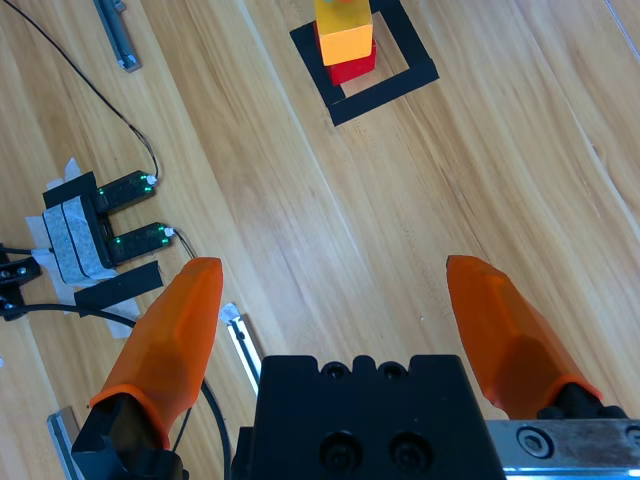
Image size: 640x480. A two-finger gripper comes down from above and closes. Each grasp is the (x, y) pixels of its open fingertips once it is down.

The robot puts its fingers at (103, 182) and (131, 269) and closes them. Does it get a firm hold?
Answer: Yes

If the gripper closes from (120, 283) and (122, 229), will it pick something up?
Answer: Yes

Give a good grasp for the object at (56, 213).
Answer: [[100, 184], [129, 272]]

